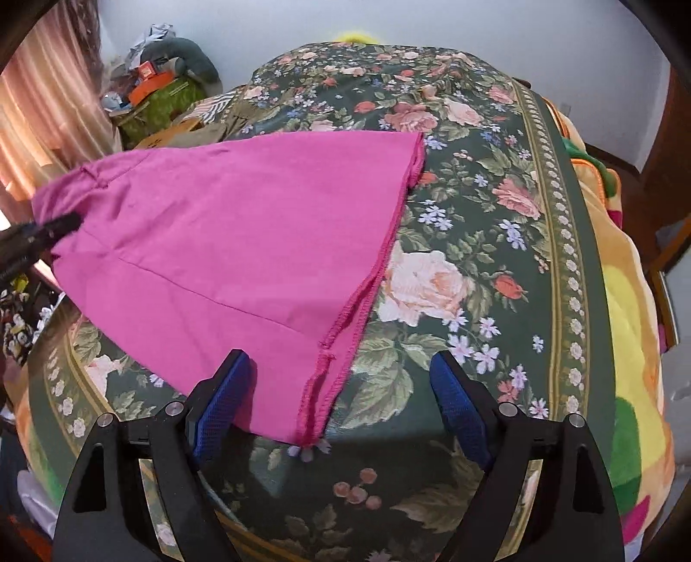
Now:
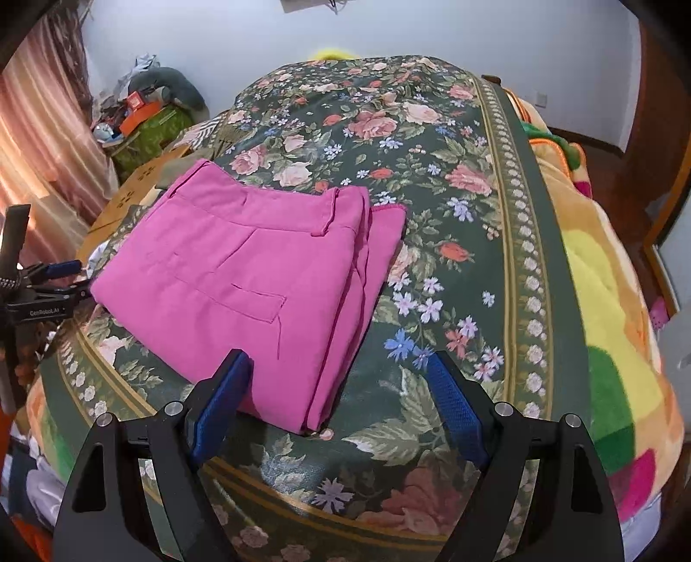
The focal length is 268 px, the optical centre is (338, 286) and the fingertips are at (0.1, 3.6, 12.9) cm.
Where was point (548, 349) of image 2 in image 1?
[583, 400]
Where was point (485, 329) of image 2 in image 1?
[533, 379]
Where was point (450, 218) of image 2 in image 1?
[504, 243]
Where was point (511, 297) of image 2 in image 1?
[557, 341]
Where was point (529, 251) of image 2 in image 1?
[574, 290]
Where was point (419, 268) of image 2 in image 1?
[474, 303]
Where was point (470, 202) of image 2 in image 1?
[522, 226]
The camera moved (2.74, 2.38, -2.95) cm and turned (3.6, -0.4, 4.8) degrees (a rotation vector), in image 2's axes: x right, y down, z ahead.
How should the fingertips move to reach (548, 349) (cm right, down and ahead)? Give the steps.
In image 1: (583, 400)
Lens distortion: too large to triangulate
Depth by eye ≈ 12.2 cm
Right of the camera ≈ 12.8 cm
Down from the camera ≈ 3.9 cm
From the fingertips = (right, down, depth) - fingertips = (12.8, 3.9, 12.2) - (0.1, 3.6, 12.9) = (12.7, 0.3, -0.7) cm
Would closing now pinch that exact spot? no
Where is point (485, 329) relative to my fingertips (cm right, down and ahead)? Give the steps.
In image 1: (533, 379)
Lens distortion: too large to triangulate
Depth by eye ≈ 13.8 cm
Right of the camera ≈ 8.6 cm
Down from the camera ≈ 2.5 cm
From the fingertips = (right, down, depth) - fingertips = (8.6, 2.5, 13.8) - (0.1, 3.6, 12.9) = (8.5, -1.1, 0.9) cm
Would closing now pinch that exact spot? no
